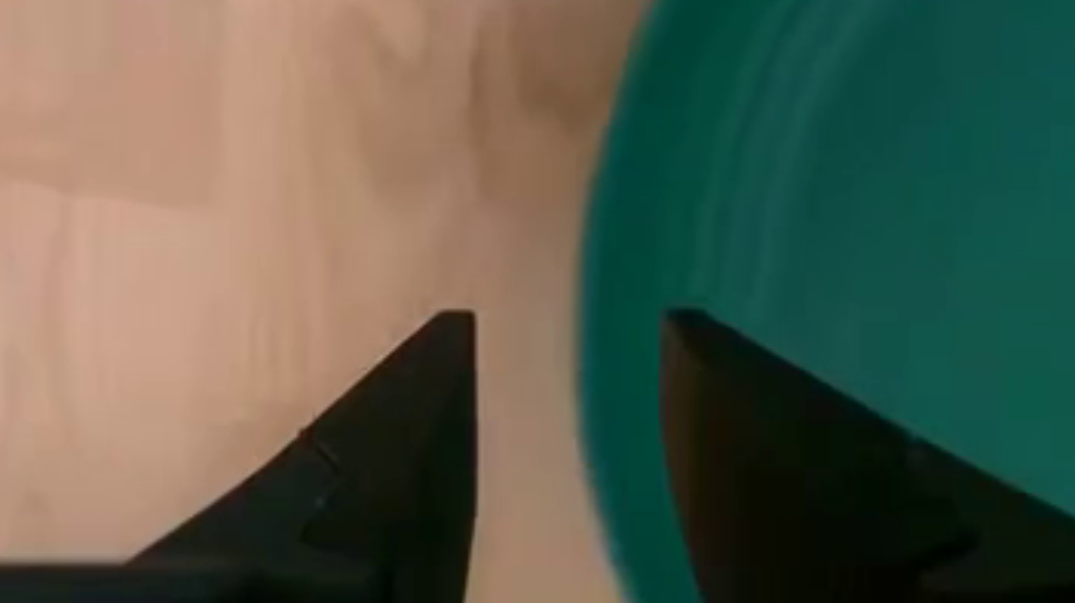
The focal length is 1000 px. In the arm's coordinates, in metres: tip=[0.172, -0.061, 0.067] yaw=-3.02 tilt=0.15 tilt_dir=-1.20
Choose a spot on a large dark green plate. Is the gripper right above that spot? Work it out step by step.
Large dark green plate: at (1024, 145)
Where the gripper would land: (542, 214)
Gap right in the image ≈ 0.080 m
Gap up in the image ≈ 0.015 m
Image right, in the arm's axes = (cos(yaw), sin(yaw)) = (cos(-3.02), sin(-3.02)) = (-0.993, -0.121)
Image up, in the arm's axes = (-sin(yaw), cos(yaw)) = (0.121, -0.993)
Move = gap right × image right + gap up × image up = 0.080 × (-0.993, -0.121) + 0.015 × (0.121, -0.993) = (-0.078, -0.025) m
Target = tip + move = (0.172, -0.061) + (-0.078, -0.025) = (0.094, -0.086) m
Length of the move = √((-0.078)² + (-0.025)²) = 0.082 m
Lined up (within 0.02 m)? 0.082 ≥ 0.02, so no
